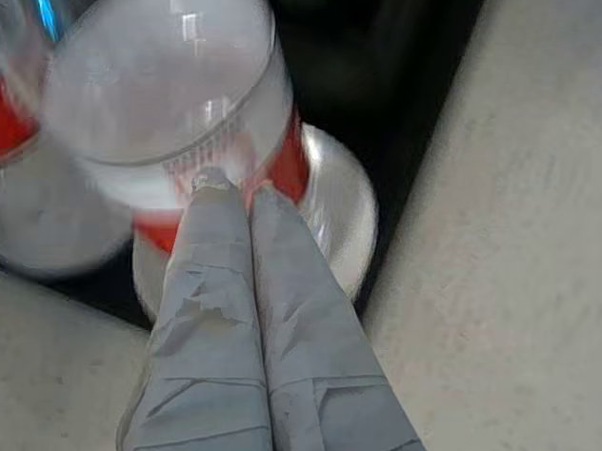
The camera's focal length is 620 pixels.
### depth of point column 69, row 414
25.2 cm

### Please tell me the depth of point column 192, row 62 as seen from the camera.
14.3 cm

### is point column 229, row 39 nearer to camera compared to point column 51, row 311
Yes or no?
yes

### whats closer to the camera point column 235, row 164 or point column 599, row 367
point column 235, row 164

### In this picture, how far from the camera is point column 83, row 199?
27.0 cm

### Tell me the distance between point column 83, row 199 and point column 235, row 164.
13.9 cm

